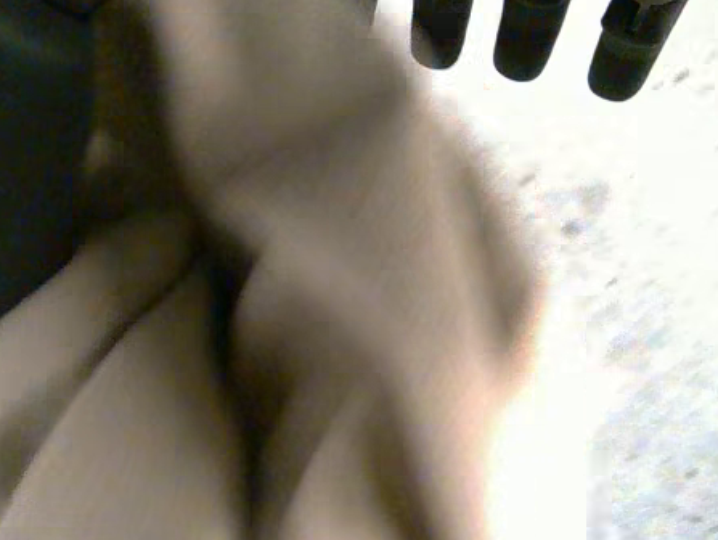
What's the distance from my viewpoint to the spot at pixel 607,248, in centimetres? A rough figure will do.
It's about 52 centimetres away.

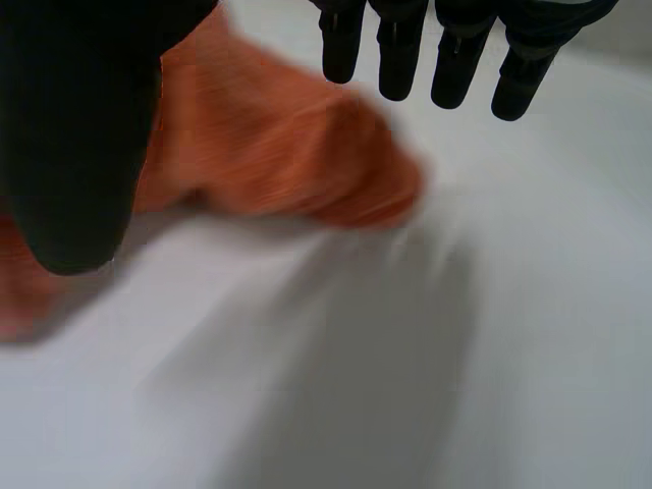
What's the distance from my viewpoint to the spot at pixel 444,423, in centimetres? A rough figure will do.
It's about 16 centimetres away.

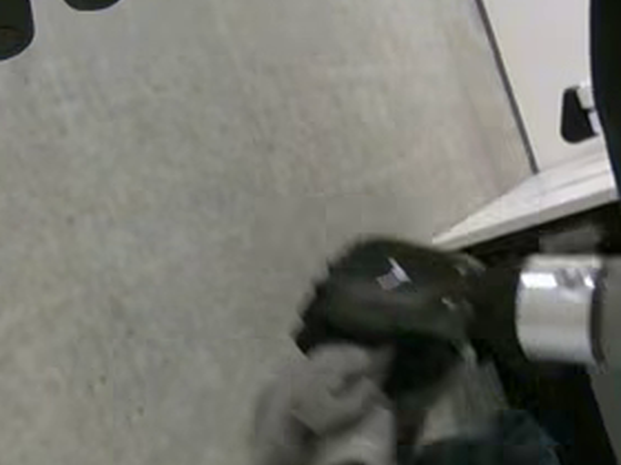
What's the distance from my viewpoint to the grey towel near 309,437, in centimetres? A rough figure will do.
It's about 56 centimetres away.

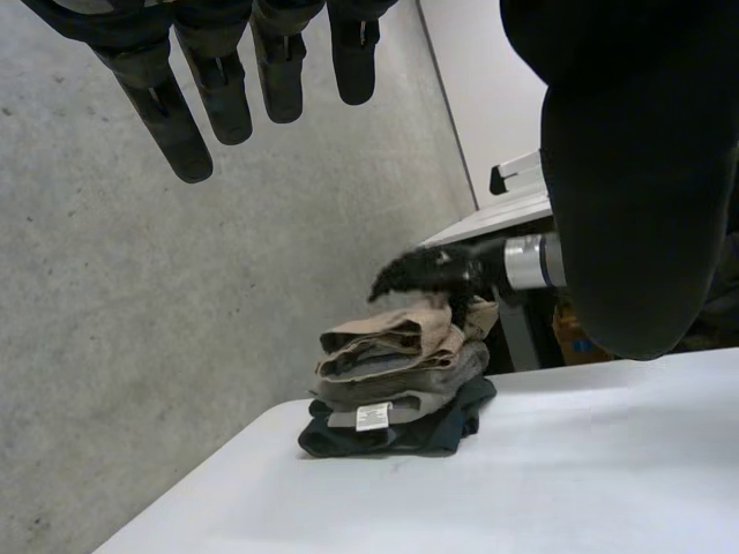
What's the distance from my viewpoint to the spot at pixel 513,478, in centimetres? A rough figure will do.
It's about 46 centimetres away.

